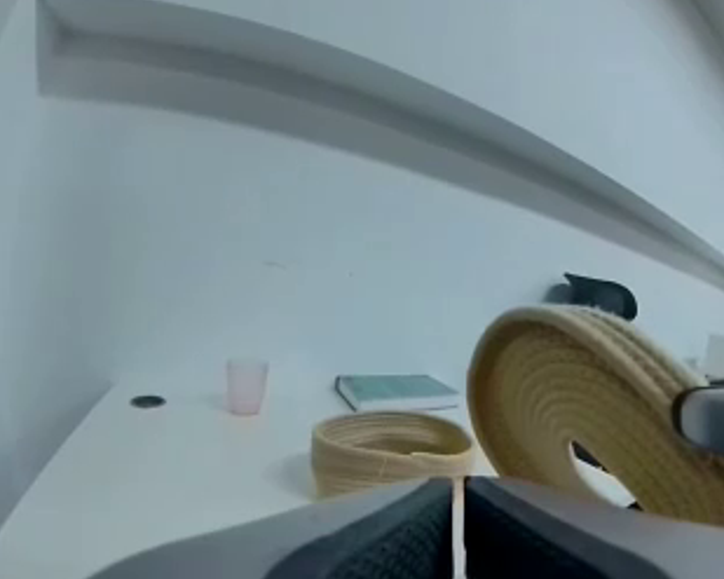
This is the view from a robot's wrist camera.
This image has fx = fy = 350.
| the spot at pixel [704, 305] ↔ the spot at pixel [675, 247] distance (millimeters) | 685 |
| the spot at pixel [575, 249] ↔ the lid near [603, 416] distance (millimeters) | 1201 |
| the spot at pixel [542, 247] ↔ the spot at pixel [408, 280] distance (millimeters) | 513 |
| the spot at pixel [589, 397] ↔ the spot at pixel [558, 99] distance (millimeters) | 1054 |
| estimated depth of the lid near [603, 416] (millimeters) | 142 |
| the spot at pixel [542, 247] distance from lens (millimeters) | 1065 |
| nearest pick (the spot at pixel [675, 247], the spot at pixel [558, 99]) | spot at pixel [558, 99] |
